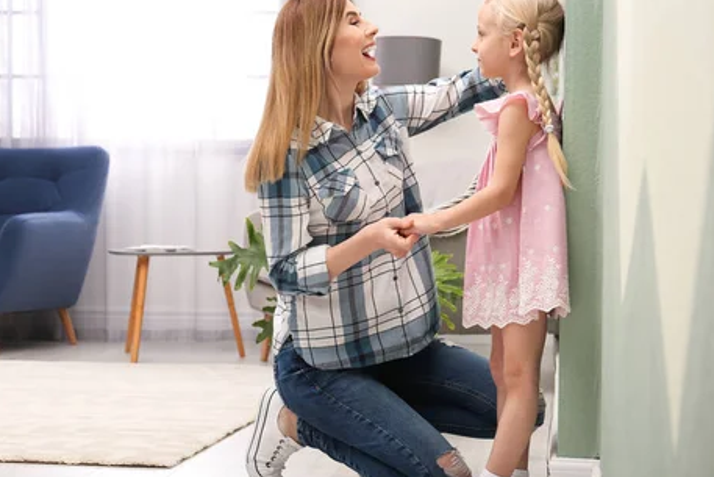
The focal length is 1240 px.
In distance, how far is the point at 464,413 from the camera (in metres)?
2.32

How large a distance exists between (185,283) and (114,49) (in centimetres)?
113

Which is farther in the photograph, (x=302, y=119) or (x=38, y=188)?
(x=38, y=188)

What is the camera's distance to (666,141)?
1.15 metres

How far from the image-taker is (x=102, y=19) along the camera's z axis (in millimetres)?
5722

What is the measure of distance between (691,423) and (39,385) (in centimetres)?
324

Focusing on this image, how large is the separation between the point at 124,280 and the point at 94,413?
2.41 m

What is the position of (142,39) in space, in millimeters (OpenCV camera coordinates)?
(-989, -917, 5714)

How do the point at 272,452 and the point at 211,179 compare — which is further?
the point at 211,179

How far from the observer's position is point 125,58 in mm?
5720

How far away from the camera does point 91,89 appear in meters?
5.73

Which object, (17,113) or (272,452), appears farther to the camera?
(17,113)

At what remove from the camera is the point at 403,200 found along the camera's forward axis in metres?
2.35

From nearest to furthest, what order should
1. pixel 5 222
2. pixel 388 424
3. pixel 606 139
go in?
1. pixel 606 139
2. pixel 388 424
3. pixel 5 222

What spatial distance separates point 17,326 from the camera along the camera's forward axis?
582 centimetres

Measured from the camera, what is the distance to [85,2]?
572 cm

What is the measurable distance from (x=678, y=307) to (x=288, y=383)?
4.12ft

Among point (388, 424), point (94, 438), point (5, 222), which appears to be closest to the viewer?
point (388, 424)

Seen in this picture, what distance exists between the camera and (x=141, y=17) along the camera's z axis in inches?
225

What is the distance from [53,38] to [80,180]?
2.57 ft

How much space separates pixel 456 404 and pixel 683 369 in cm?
127

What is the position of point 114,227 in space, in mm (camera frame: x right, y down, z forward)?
(-1131, -51, 5778)

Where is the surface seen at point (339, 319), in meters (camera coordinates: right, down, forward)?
(-0.03, 0.14, 2.20)
